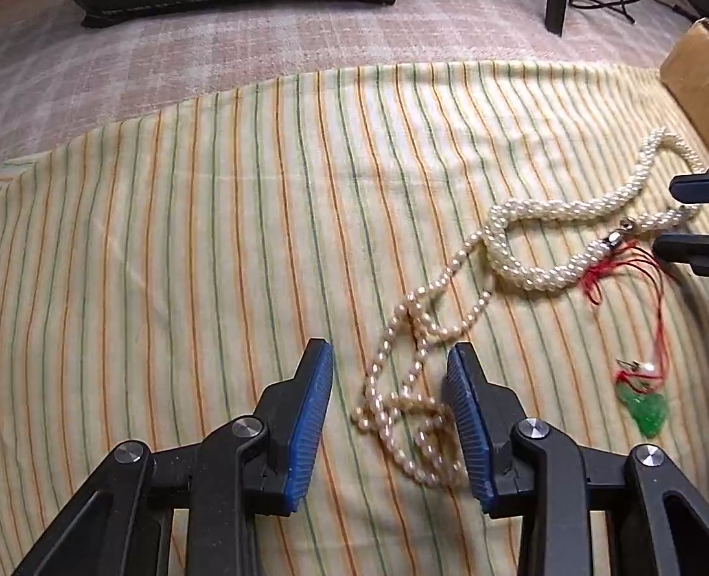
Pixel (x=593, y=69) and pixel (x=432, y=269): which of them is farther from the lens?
pixel (x=593, y=69)
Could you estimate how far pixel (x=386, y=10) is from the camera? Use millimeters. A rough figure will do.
206 millimetres
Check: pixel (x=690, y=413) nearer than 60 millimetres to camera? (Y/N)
N
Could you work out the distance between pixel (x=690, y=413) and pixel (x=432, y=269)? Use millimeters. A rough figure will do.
137 millimetres
